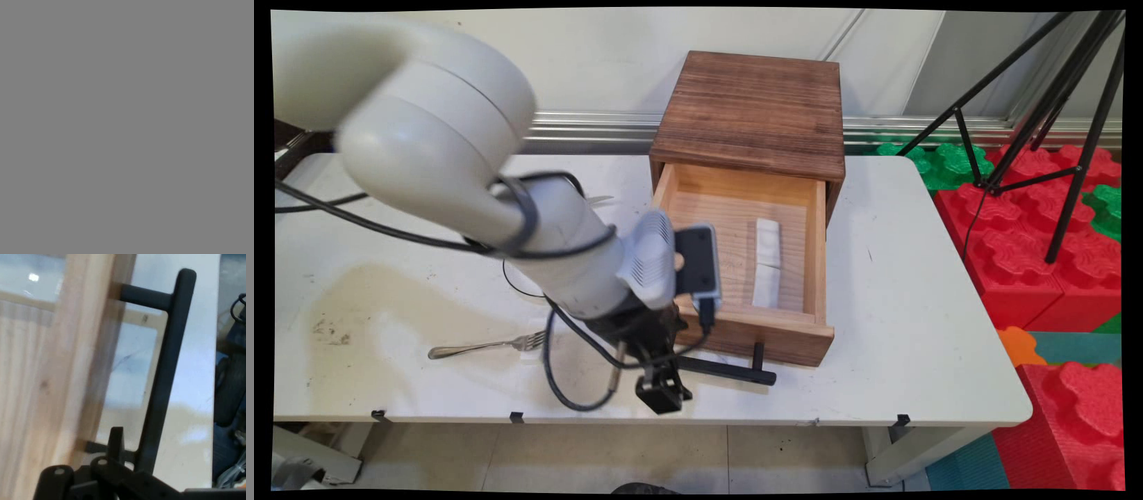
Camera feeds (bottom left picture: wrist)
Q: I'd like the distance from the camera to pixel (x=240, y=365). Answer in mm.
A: Roughly 702 millimeters.
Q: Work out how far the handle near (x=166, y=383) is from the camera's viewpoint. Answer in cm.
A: Roughly 25.1 centimeters.
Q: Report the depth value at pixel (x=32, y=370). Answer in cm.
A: Roughly 32.1 centimeters.
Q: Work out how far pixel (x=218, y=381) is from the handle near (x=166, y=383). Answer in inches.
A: Roughly 19.3 inches.
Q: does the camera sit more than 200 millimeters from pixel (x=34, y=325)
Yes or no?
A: Yes.
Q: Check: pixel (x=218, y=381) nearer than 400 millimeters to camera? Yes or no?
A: No.
